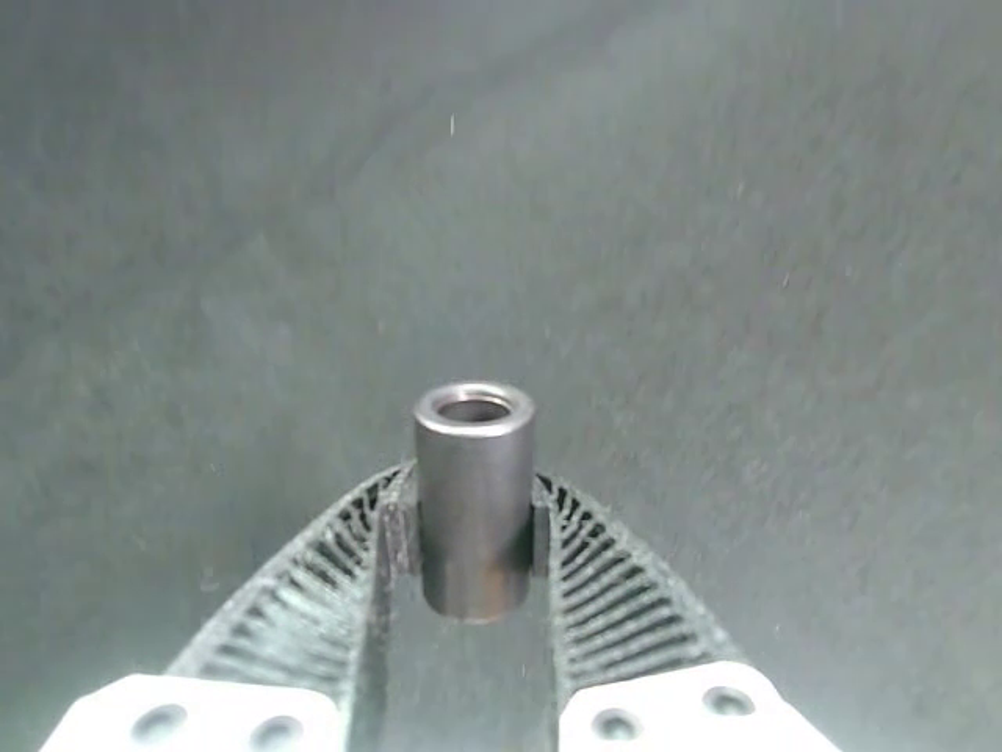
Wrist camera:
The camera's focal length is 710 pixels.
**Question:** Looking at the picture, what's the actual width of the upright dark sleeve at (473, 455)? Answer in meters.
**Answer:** 0.018

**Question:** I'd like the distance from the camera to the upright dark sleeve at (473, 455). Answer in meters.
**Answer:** 0.112

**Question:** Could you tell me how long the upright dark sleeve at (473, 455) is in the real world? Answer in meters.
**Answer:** 0.041

